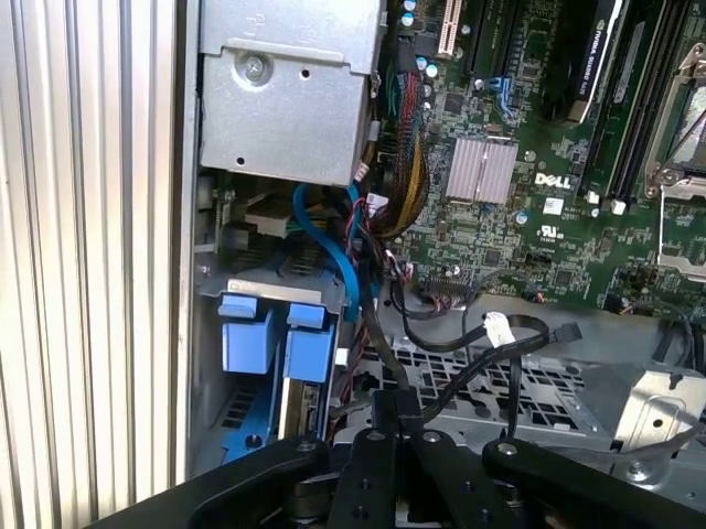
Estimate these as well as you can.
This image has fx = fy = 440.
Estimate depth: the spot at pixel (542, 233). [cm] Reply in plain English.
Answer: The camera is separated from the spot at pixel (542, 233) by 33 cm.
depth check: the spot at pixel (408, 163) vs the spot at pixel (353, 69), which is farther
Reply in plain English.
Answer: Comparing how far the spot at pixel (408, 163) and the spot at pixel (353, 69) are from the camera, the farther is the spot at pixel (408, 163).
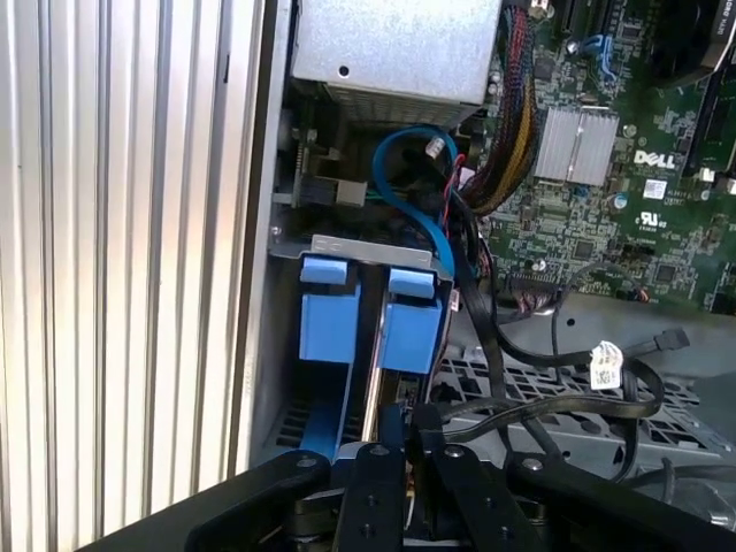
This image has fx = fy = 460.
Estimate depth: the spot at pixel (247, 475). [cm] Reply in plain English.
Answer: The camera is separated from the spot at pixel (247, 475) by 10 cm.
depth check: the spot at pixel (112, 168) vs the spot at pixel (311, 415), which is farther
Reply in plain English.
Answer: Comparing how far the spot at pixel (112, 168) and the spot at pixel (311, 415) are from the camera, the farther is the spot at pixel (112, 168).
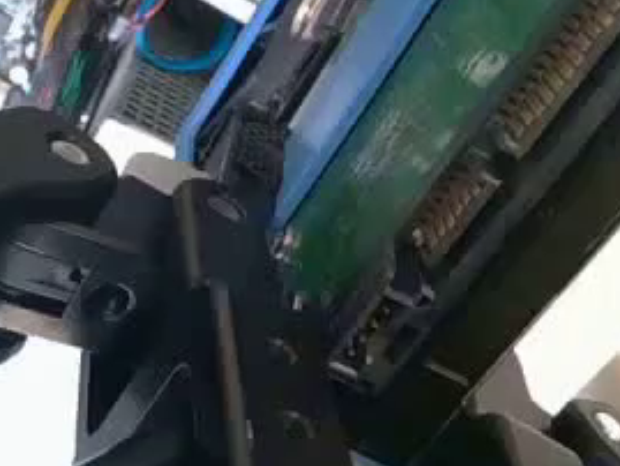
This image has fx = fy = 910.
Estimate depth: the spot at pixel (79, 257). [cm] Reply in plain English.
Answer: The camera is separated from the spot at pixel (79, 257) by 10 cm.
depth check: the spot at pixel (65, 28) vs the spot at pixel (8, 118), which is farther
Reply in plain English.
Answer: Comparing how far the spot at pixel (65, 28) and the spot at pixel (8, 118) are from the camera, the farther is the spot at pixel (65, 28).
